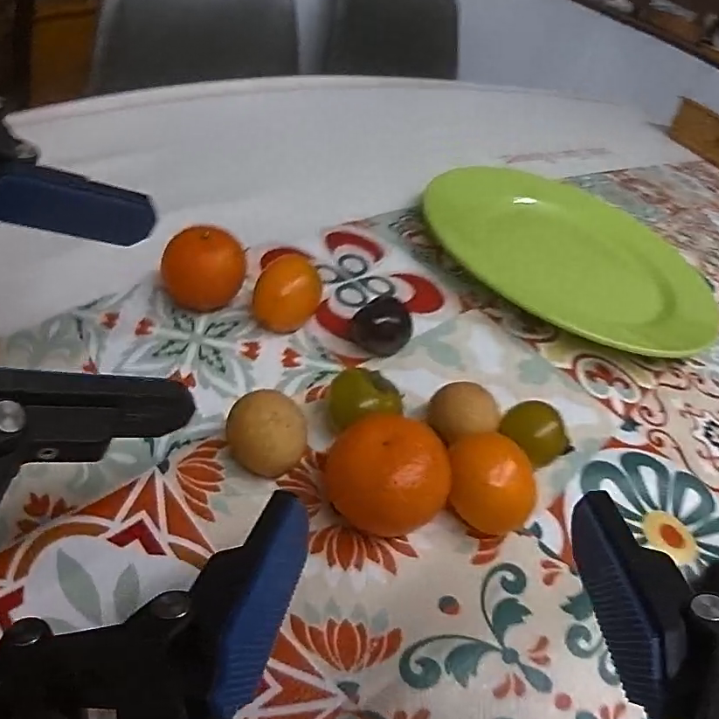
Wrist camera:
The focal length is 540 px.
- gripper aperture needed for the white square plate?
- I can't spot any white square plate.
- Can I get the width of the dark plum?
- 1.0 inches.
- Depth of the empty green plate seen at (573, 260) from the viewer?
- 14.3 inches.
